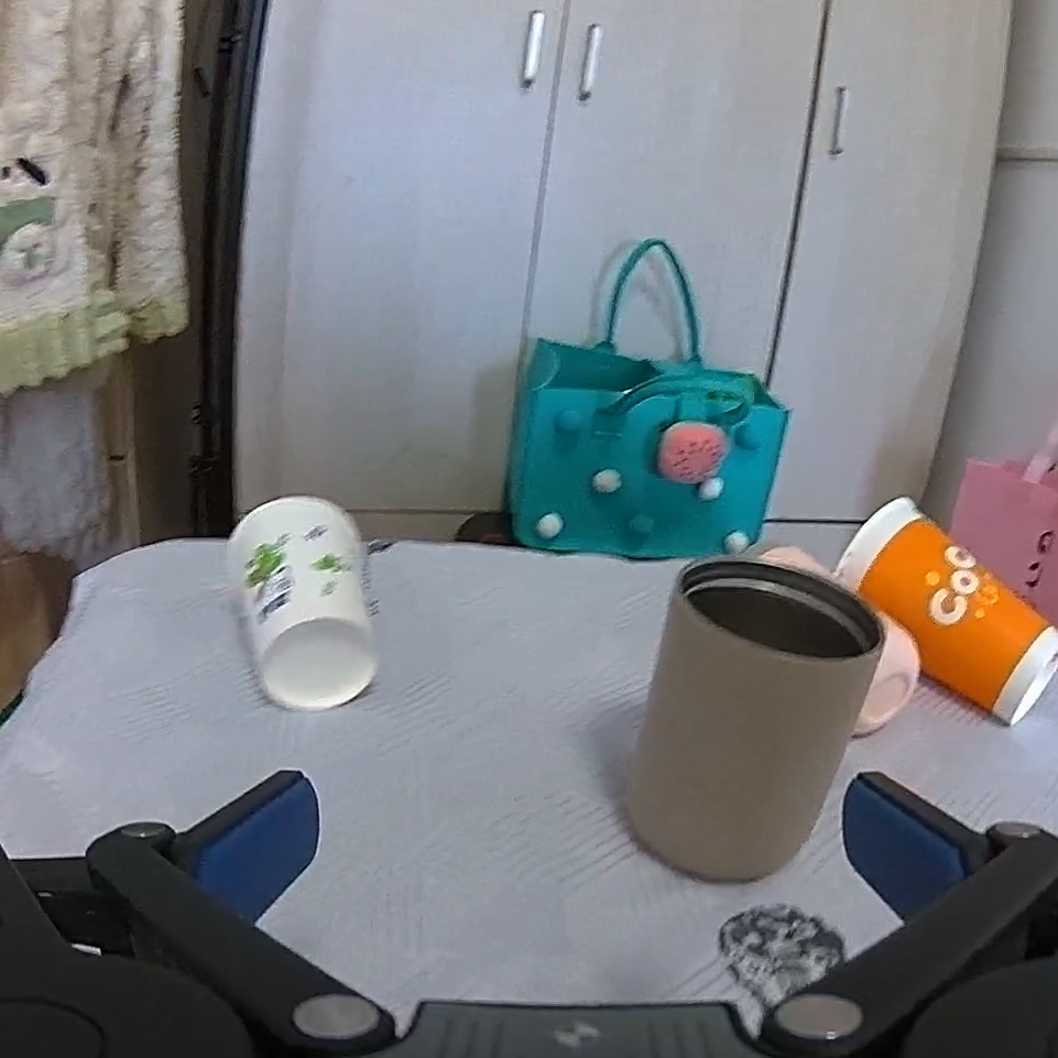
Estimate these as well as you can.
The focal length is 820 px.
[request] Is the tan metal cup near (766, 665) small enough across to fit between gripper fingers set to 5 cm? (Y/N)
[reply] N
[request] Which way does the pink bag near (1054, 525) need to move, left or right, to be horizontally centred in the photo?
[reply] left
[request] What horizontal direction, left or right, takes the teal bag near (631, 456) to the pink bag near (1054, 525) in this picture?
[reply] right
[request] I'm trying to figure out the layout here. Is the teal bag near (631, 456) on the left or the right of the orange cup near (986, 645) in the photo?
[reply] left
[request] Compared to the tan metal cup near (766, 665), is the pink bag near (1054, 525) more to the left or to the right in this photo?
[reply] right
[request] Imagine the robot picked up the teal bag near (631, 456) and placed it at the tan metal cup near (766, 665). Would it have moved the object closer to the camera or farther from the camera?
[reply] closer
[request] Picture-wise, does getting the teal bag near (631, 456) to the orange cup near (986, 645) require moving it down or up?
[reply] down
